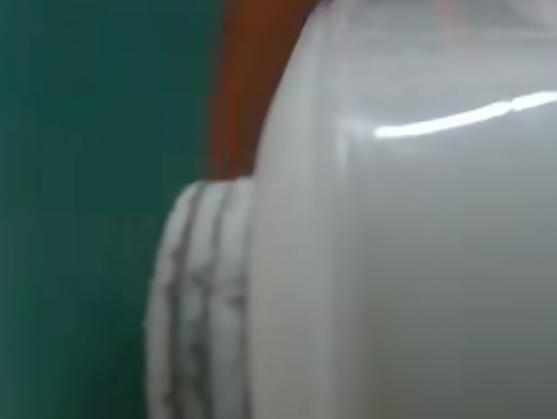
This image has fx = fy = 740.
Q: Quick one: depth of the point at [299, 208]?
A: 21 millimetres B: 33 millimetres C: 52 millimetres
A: C: 52 millimetres
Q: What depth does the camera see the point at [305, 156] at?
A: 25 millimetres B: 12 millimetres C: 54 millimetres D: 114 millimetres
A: C: 54 millimetres
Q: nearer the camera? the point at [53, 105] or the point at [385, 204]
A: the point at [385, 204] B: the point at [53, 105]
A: A: the point at [385, 204]
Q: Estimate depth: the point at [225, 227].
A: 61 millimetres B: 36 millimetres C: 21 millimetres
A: A: 61 millimetres
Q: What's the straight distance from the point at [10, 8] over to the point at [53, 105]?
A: 10 millimetres
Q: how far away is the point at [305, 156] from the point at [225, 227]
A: 11 millimetres
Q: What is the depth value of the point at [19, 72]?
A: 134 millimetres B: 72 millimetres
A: B: 72 millimetres
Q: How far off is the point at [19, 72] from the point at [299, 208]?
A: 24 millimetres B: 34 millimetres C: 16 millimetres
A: B: 34 millimetres
